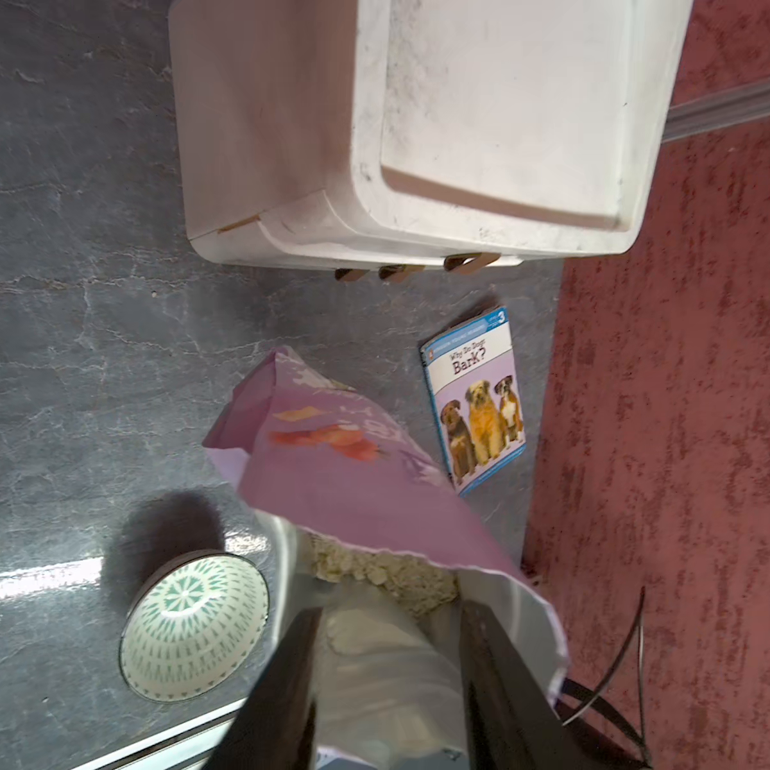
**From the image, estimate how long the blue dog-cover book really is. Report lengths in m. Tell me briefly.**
Maybe 0.226 meters.

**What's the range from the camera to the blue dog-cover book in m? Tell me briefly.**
The camera is 0.594 meters from the blue dog-cover book.

